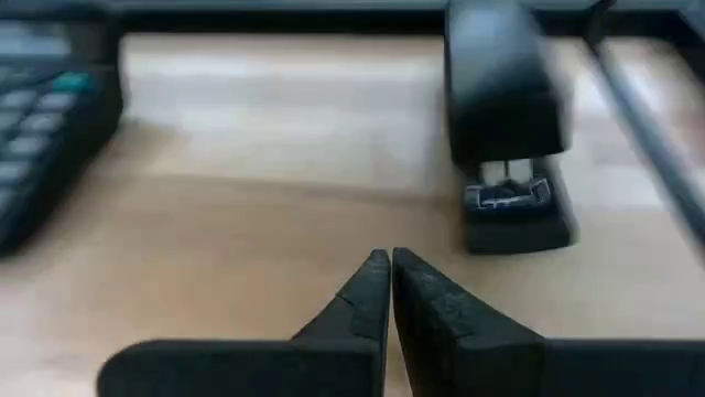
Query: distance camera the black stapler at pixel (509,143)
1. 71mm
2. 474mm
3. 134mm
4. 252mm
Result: 3.
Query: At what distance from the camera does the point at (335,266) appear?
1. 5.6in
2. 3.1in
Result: 1.
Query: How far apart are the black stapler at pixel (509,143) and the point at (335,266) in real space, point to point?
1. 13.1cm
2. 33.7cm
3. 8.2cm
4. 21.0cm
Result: 3.
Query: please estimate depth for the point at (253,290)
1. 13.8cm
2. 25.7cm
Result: 1.
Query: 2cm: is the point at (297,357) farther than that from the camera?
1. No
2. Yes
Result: 2.
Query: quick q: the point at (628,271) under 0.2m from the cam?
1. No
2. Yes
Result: 2.
